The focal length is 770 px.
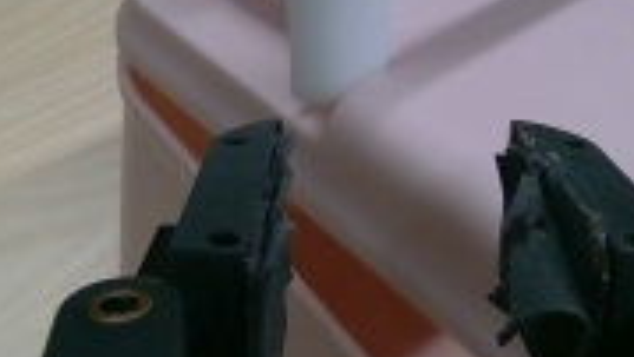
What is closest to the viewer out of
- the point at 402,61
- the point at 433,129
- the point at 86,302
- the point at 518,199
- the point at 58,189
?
the point at 86,302

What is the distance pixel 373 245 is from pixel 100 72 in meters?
0.246

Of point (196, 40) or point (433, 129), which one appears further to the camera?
point (196, 40)

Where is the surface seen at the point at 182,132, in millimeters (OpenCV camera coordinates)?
(-33, -11, 188)

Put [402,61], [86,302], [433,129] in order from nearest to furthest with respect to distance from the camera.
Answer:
[86,302] < [433,129] < [402,61]

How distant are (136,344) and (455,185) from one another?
0.235 ft

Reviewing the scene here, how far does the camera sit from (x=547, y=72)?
6.29 inches

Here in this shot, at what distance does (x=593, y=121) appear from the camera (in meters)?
0.145

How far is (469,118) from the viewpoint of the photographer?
0.141 m

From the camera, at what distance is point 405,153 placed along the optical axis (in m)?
0.134

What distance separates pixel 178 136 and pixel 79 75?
0.615 feet

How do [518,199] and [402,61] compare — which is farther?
[402,61]

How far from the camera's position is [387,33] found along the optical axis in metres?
0.150

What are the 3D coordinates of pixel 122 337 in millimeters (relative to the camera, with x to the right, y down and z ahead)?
(-17, 13, 66)

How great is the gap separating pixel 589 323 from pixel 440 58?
0.301ft

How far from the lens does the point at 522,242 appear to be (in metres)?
0.089

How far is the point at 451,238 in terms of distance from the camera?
0.125 metres

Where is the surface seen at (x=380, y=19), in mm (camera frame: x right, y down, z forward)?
(12, -31, 146)

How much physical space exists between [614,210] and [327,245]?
90 millimetres

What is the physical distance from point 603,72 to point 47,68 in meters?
0.266

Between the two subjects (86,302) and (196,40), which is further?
(196,40)

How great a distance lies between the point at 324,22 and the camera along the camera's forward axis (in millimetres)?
144

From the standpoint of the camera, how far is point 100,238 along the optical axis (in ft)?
1.000
